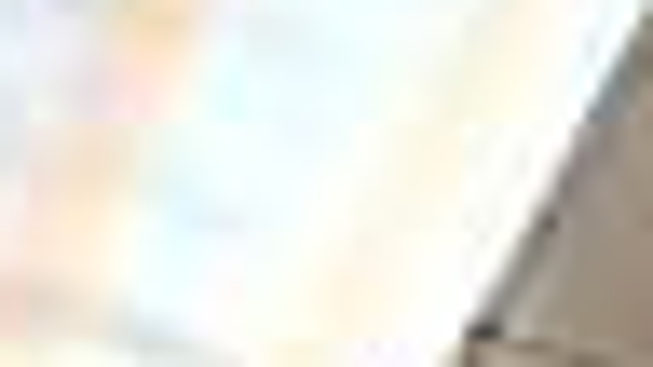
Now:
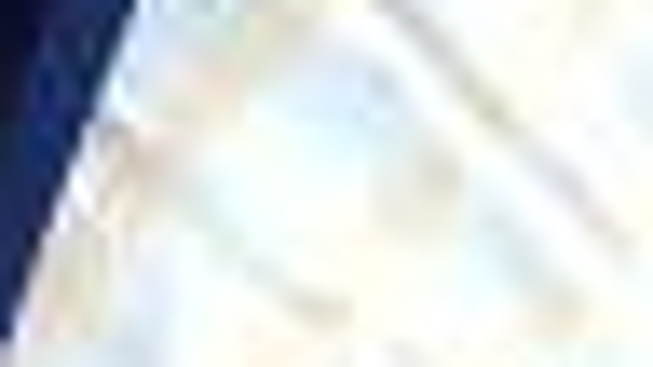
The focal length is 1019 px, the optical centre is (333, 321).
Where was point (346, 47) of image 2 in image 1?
out of view
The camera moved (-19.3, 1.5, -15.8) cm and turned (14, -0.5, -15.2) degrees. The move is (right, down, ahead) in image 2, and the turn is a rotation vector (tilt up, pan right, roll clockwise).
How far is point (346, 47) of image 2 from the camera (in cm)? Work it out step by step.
Match in image 1: out of view, so can't triangulate
Depth by eye ≈ 26.1 cm
